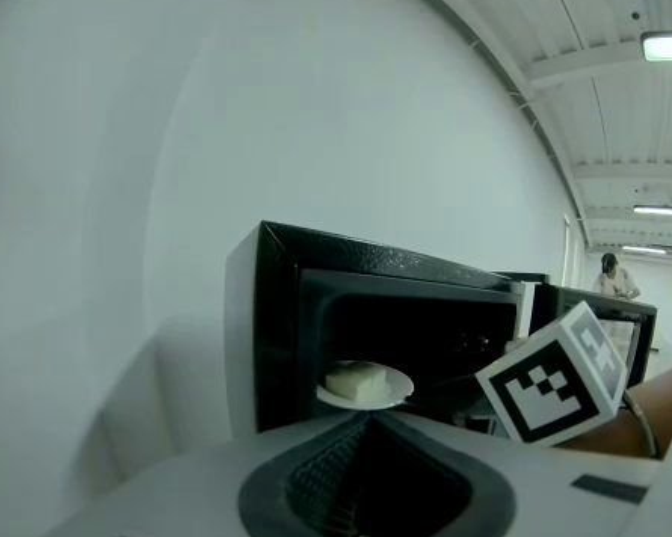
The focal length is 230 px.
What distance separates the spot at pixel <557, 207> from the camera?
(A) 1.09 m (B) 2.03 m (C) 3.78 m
B
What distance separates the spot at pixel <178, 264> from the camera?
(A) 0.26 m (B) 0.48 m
B
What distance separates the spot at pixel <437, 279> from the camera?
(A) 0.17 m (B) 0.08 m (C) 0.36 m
A
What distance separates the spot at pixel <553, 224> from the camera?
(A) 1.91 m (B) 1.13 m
A
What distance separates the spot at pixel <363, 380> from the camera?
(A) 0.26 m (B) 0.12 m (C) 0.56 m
A
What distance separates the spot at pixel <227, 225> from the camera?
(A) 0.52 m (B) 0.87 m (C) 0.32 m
A
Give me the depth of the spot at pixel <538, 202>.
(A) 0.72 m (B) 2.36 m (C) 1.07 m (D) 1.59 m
D
